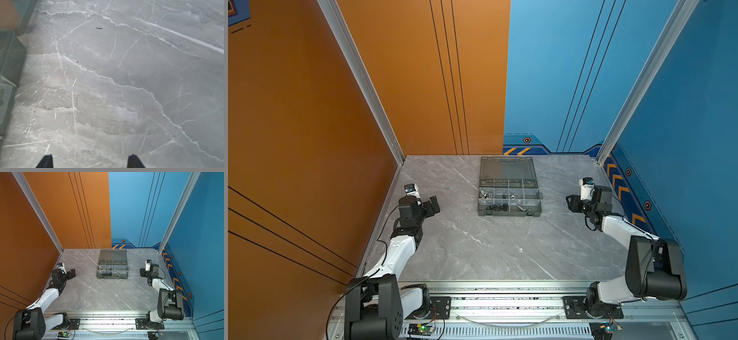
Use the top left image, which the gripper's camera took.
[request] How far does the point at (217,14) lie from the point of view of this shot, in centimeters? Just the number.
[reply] 23.5
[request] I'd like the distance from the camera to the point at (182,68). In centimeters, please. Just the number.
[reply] 21.3
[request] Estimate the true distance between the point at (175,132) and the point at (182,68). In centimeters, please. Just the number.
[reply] 7.4
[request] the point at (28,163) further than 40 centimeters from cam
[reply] no
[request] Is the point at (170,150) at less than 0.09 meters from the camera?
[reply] no
